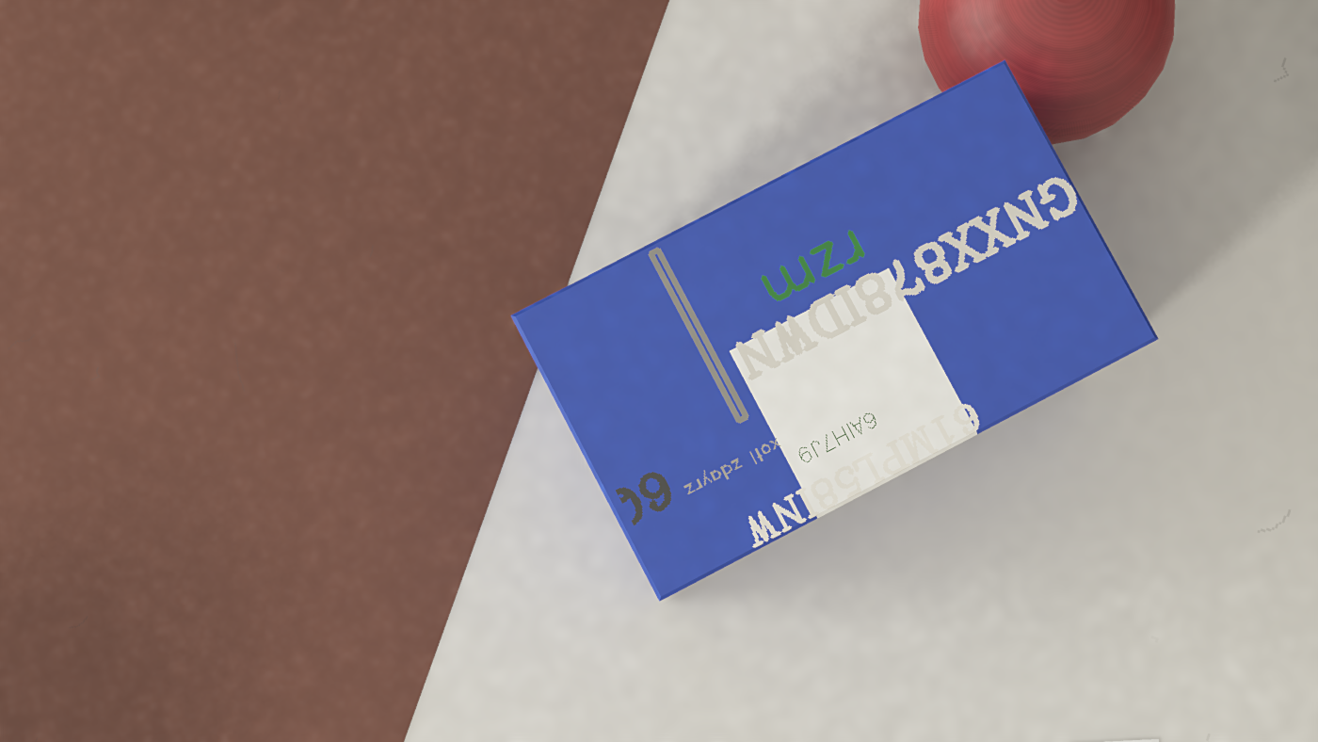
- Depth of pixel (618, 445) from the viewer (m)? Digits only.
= 0.470
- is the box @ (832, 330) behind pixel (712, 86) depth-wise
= Nope
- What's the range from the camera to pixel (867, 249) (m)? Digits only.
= 0.474
